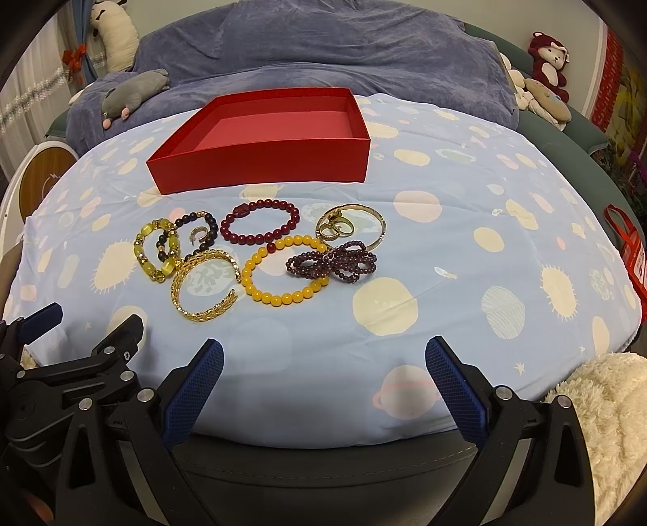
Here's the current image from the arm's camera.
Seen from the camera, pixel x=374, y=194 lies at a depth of 9.3 inches.
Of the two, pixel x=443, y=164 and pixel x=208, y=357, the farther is pixel x=443, y=164.
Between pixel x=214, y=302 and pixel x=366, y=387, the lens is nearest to pixel x=366, y=387.
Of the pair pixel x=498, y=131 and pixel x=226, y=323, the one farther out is pixel x=498, y=131.
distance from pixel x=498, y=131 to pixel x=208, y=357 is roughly 26.7 inches
